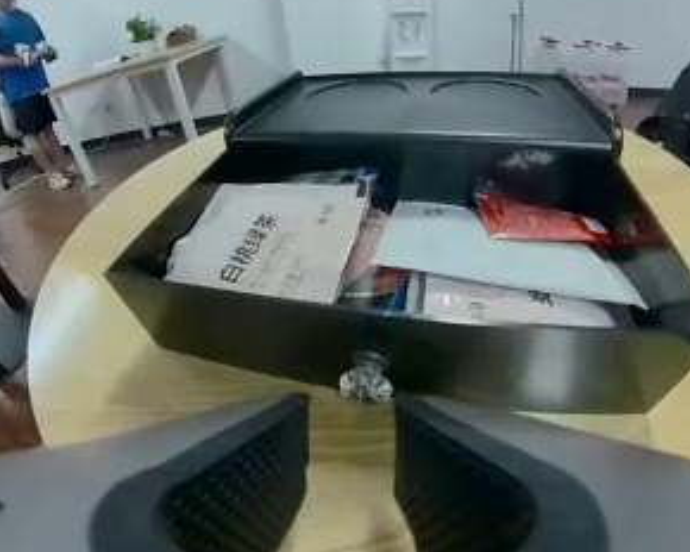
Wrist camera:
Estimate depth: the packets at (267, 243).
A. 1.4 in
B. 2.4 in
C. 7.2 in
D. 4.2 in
C. 7.2 in

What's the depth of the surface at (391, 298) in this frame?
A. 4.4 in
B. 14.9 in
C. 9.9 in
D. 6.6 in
D. 6.6 in

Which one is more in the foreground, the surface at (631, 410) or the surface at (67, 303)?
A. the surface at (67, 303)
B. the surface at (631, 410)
B. the surface at (631, 410)

